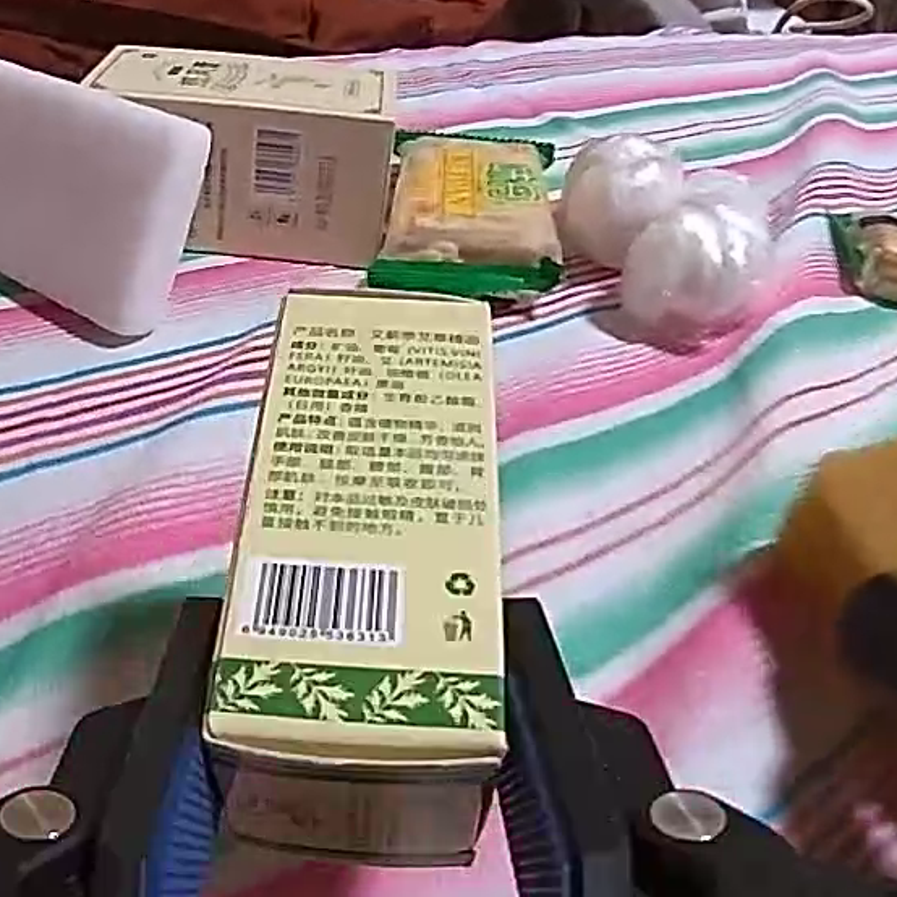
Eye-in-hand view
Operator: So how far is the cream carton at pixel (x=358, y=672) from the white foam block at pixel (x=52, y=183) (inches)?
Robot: 7.7 inches.
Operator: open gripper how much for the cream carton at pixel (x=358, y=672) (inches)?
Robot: 1.2 inches.
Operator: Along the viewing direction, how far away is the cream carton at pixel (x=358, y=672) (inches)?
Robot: 3.9 inches.
